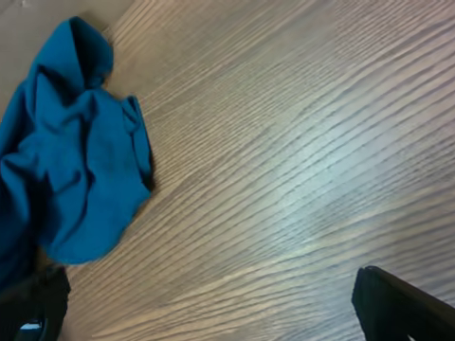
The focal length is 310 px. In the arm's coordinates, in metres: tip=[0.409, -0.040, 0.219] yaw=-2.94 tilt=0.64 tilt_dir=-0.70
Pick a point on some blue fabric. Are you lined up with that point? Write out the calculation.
Blue fabric: at (63, 192)
Spot straight below the gripper: (309, 218)
Offset right in the picture ≈ -0.297 m
Offset up in the picture ≈ 0.022 m
Picture right, in the arm's axes = (cos(yaw), sin(yaw)) = (cos(-2.94), sin(-2.94)) = (-0.980, -0.200)
Picture up, in the arm's axes = (-sin(yaw), cos(yaw)) = (0.200, -0.980)
Move = offset right × picture right + offset up × picture up = -0.297 × (-0.980, -0.200) + 0.022 × (0.200, -0.980) = (0.295, 0.038) m
New position = tip + move = (0.409, -0.040) + (0.295, 0.038) = (0.704, -0.002) m
Length of the move = √(0.295² + 0.038²) = 0.297 m
Lined up (within 0.02 m)? 0.297 ≥ 0.02, so no
